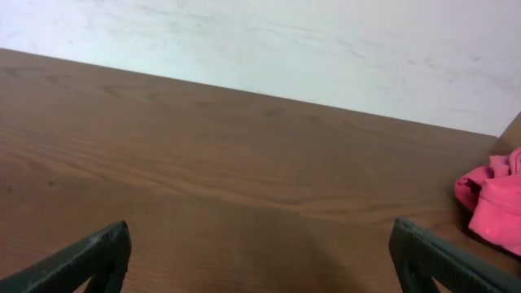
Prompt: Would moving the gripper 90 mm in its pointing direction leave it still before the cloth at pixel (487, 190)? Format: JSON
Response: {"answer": true}

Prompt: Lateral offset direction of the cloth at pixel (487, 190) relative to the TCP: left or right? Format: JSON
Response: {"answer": "right"}

